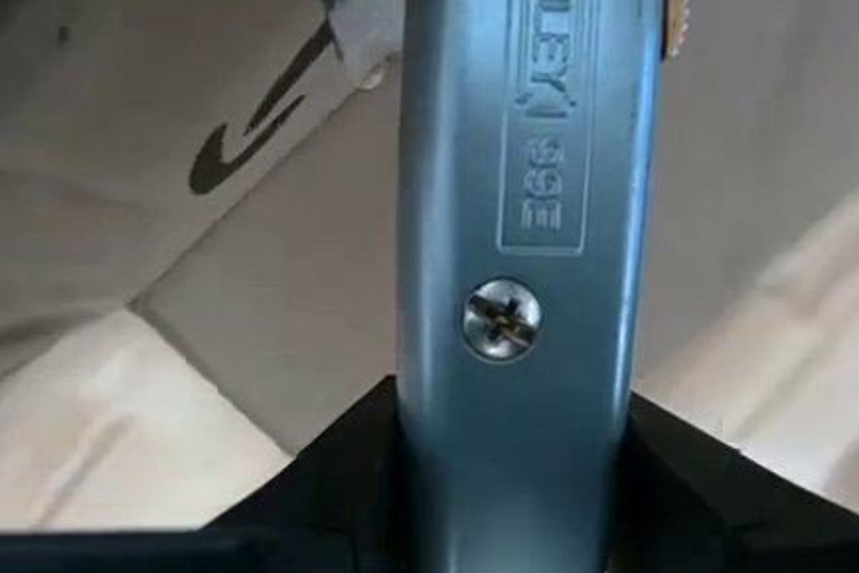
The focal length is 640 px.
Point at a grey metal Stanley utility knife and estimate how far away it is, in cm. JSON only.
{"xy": [532, 48], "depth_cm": 6.9}
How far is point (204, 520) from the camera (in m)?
0.20
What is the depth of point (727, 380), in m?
0.22
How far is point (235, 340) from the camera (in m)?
0.19
